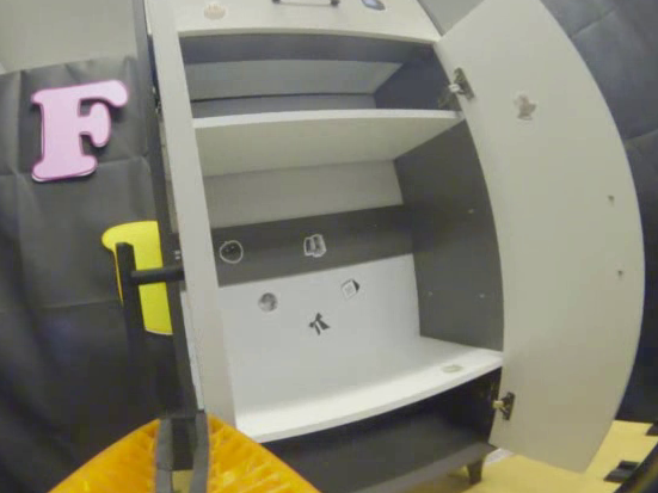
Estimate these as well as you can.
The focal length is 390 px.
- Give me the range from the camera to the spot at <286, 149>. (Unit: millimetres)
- Approx. 631 mm
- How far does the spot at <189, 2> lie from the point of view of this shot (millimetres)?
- Approx. 444 mm
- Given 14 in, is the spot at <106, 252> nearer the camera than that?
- No
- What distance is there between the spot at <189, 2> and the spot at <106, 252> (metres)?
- Approx. 0.663 m
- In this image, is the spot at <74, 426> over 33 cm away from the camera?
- Yes
